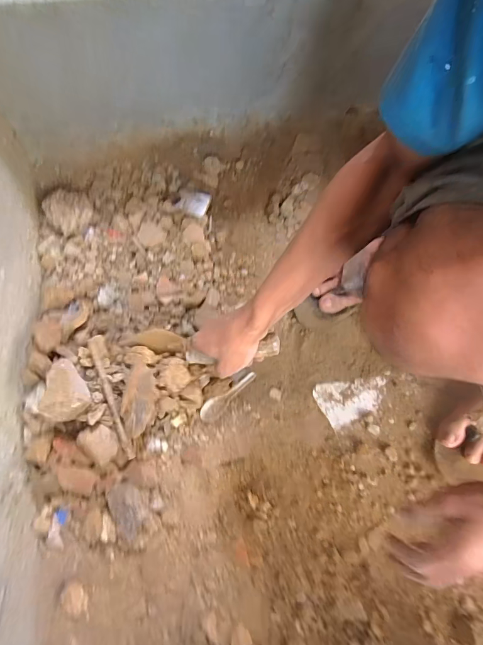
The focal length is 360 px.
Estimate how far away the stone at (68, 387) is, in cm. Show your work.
Opposite edges: (64, 358), (64, 422)
Physical size across the view ≈ 8.6 cm
Size in the image = 422 - 358 = 64 px
Distance = focal length · physical size / size in the image = 360 · 8.6 / 64 = 48.4 cm
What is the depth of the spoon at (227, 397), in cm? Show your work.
Opposite edges: (202, 420), (251, 371)
Physical size across the view ≈ 11.8 cm
Size in the image = √((251 - 202)² + (420 - 371)²) = 69 px
Distance = focal length · physical size / size in the image = 360 · 11.8 / 69 = 61.6 cm
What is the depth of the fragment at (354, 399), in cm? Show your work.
Opposite edges: (312, 395), (386, 386)
Physical size across the view ≈ 12.6 cm
Size in the image = √((386 - 312)² + (395 - 386)²) = 75 px
Distance = focal length · physical size / size in the image = 360 · 12.6 / 75 = 60.5 cm
